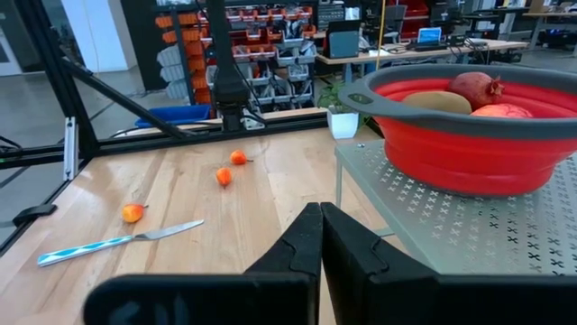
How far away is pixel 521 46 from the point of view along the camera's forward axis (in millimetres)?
2706

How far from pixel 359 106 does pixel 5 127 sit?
4407 millimetres

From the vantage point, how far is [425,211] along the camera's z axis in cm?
23.3

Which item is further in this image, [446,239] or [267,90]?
[267,90]

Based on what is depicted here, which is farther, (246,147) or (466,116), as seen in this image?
(246,147)

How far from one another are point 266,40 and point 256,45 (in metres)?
0.091

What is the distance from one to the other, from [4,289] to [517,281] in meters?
0.557

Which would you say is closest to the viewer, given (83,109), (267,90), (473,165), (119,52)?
(473,165)

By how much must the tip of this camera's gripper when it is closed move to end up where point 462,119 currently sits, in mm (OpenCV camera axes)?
(101, -48, 79)

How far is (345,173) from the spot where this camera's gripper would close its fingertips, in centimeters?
50.1

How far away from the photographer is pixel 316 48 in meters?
2.633

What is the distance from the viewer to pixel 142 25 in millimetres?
3560

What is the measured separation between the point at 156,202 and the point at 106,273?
0.169m

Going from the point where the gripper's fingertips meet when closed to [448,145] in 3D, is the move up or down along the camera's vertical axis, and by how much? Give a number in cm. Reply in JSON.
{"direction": "up", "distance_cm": 3.2}

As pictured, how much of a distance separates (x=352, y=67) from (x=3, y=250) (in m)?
3.047

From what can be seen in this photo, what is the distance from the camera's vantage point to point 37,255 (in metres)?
0.440

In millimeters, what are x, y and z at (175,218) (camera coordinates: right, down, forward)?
(-196, 93, 499)

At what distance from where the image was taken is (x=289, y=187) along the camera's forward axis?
1.864 ft

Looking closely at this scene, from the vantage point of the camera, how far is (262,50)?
93.80 inches

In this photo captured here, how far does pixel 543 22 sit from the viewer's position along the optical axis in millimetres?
4942

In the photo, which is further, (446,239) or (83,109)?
(83,109)

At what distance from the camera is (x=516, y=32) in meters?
5.027

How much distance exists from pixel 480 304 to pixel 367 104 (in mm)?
203

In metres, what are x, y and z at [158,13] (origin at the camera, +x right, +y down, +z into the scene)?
(-1.187, -1.364, 2.610)

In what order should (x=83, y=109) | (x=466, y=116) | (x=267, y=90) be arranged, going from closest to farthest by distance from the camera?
1. (x=466, y=116)
2. (x=83, y=109)
3. (x=267, y=90)

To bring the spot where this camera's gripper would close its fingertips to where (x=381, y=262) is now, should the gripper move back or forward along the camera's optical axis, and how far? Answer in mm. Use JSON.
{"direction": "back", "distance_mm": 47}

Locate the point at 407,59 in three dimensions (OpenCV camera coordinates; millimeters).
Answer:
(1020, -916, 2527)
